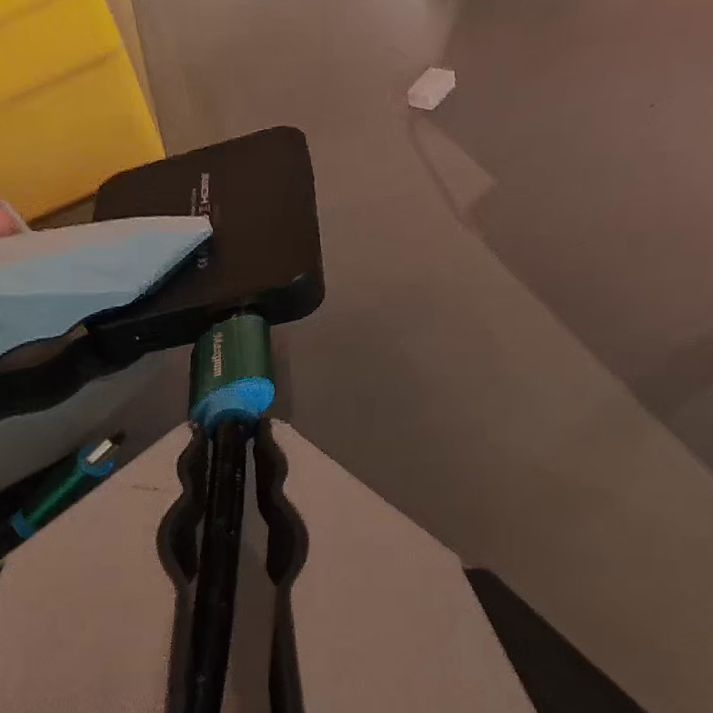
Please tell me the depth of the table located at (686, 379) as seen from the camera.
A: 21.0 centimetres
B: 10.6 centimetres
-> A
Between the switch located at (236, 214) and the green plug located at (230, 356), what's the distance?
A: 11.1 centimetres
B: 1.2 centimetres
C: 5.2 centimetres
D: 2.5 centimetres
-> C
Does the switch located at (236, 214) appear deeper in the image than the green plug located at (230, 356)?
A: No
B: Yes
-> B
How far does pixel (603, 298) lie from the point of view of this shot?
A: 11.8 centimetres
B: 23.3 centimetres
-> B
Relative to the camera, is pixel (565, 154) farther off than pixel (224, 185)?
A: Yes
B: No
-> A
